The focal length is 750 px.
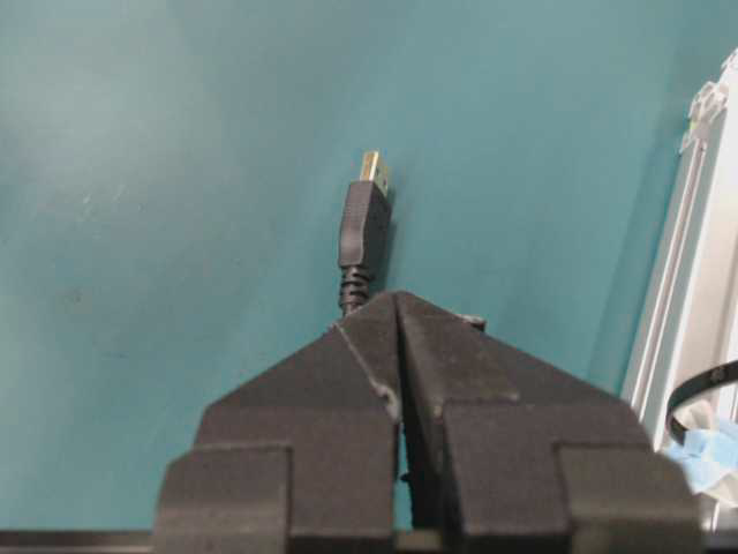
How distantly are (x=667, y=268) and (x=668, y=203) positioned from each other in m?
0.027

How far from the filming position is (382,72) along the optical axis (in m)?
0.255

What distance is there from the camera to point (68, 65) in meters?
0.238

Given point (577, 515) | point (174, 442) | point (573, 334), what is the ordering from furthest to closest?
point (573, 334) > point (174, 442) > point (577, 515)

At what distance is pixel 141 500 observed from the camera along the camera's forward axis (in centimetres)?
18.6

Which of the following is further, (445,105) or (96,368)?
(445,105)

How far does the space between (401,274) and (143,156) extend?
8.6 cm

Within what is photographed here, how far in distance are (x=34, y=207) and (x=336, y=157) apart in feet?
0.297

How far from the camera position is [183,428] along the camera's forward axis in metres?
0.195

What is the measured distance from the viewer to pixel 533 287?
22.7cm

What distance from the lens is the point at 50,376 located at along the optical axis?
0.640 ft

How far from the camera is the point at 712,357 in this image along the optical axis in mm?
208

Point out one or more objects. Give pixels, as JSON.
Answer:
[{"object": "wire", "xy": [363, 237]}]

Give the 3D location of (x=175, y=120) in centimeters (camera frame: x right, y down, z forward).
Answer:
(-5.9, -5.2, 23.5)

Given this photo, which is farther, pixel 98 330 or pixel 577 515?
pixel 98 330

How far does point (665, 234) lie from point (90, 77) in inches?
7.44

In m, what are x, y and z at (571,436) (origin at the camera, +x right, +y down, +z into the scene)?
(0.021, 0.015, 0.077)

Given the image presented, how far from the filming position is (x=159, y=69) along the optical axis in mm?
242
